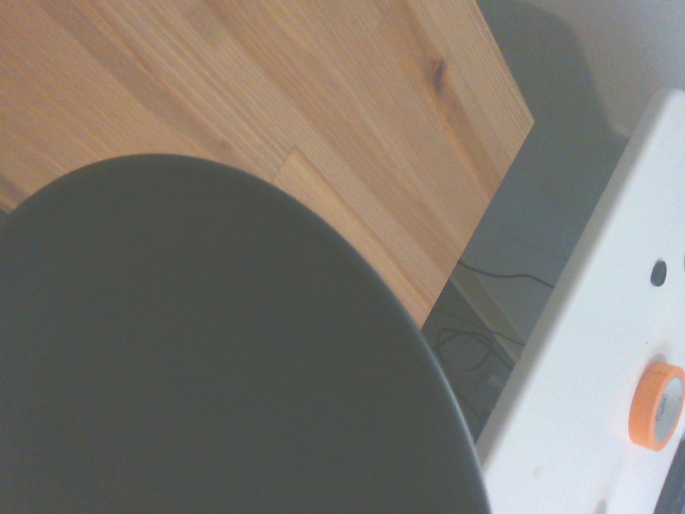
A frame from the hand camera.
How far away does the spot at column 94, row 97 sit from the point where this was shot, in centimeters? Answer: 29
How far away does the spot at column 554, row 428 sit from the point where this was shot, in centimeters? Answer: 61
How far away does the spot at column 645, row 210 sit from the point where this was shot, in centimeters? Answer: 67
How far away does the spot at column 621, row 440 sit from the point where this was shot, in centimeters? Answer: 73
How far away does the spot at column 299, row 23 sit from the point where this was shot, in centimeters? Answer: 36
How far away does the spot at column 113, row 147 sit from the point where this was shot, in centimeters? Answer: 30
